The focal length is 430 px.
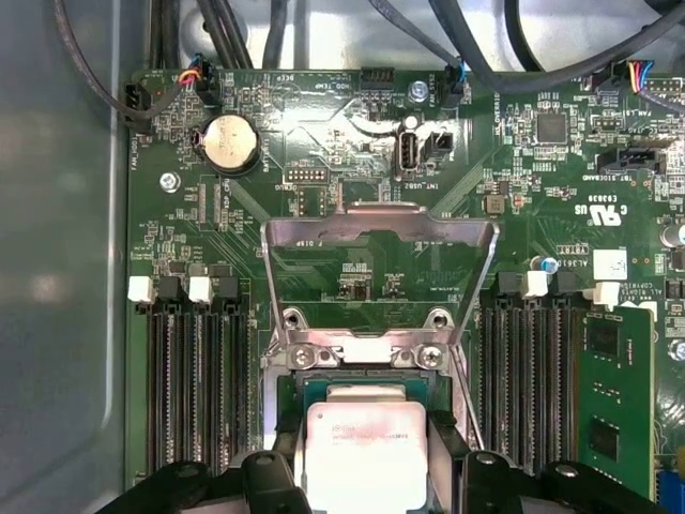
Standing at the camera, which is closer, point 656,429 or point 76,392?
point 76,392

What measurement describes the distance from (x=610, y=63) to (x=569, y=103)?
0.018m

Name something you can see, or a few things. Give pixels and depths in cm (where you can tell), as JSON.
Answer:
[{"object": "coin battery", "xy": [230, 142], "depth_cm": 15.5}, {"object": "cpu cover", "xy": [381, 222]}, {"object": "green module", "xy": [614, 396], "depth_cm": 13.8}]

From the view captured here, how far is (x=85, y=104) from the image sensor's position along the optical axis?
0.451 feet

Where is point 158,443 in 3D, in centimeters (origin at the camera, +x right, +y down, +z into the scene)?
(-6.7, 6.8, 15.7)

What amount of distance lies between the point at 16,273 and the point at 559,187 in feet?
0.588

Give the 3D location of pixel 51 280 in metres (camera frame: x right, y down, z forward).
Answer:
(-0.084, 0.005, 0.122)

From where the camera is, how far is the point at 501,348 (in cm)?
15.8

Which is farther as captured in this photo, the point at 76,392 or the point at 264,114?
the point at 264,114

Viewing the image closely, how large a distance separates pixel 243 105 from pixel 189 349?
0.309 ft

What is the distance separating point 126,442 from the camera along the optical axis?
0.516 feet

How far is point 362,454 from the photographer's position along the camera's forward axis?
15.0 centimetres

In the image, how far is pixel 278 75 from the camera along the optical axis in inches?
6.40

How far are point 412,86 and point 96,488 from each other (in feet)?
0.602

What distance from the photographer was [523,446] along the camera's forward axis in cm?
15.7

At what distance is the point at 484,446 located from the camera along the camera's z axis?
0.157 meters

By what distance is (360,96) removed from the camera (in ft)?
0.534
